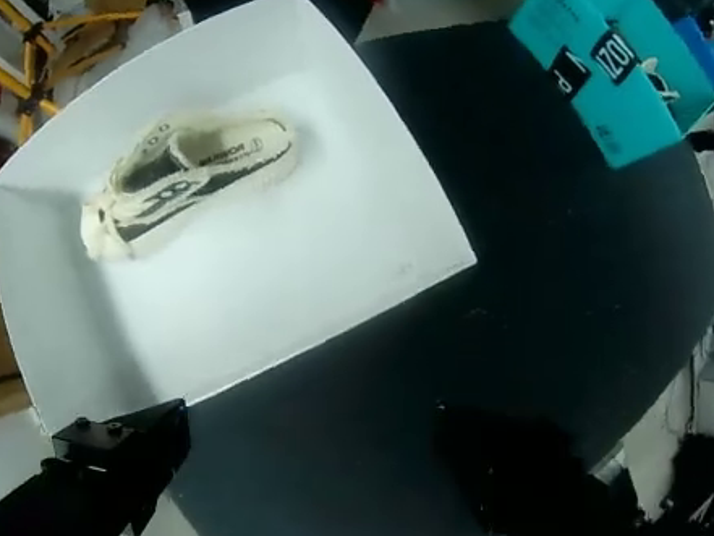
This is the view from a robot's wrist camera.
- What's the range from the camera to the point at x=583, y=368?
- 0.371 metres
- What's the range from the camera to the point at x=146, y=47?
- 1.042 metres
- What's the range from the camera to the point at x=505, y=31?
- 0.417 metres
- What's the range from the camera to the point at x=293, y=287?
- 0.345 metres
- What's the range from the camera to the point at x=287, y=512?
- 0.318 metres
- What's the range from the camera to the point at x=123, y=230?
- 0.277 metres
